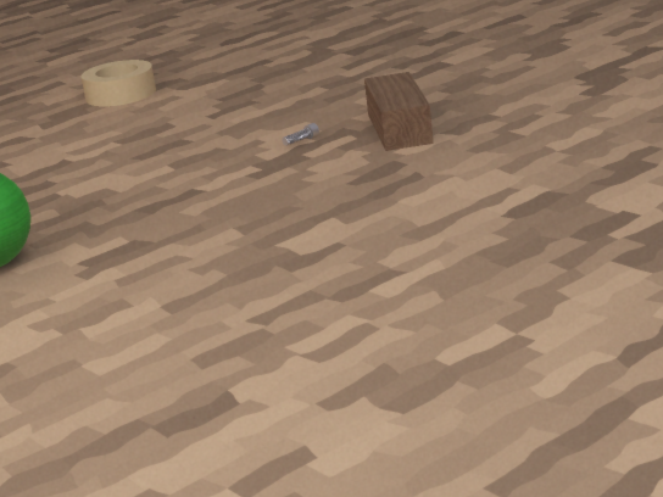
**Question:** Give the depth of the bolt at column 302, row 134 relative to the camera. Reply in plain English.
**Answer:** The range from the camera to the bolt at column 302, row 134 is 91.6 cm.

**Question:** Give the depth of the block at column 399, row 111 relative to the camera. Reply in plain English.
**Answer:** The range from the camera to the block at column 399, row 111 is 87.5 cm.

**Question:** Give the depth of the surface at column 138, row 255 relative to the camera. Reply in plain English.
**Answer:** The range from the camera to the surface at column 138, row 255 is 77.9 cm.

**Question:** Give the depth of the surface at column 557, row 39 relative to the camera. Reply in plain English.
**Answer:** The range from the camera to the surface at column 557, row 39 is 106.2 cm.

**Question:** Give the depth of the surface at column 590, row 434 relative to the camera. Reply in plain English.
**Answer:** The range from the camera to the surface at column 590, row 434 is 55.9 cm.

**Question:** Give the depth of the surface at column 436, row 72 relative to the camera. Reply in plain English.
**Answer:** The range from the camera to the surface at column 436, row 72 is 102.3 cm.

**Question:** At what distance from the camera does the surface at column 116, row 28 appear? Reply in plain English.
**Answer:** The surface at column 116, row 28 lies at roughly 126.3 cm from the camera.

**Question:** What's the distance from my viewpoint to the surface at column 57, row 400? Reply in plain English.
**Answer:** The surface at column 57, row 400 appears at a camera distance of 63.5 cm.

